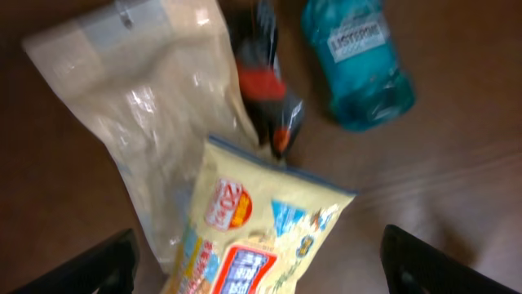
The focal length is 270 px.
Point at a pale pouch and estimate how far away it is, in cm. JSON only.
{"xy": [134, 64], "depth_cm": 21.5}
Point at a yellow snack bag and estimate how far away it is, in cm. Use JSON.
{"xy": [265, 208], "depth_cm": 20.8}
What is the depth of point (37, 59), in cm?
20.7
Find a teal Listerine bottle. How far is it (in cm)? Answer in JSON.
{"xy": [345, 28], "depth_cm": 23.3}
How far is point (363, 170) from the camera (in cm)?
27.6
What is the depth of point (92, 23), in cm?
20.8
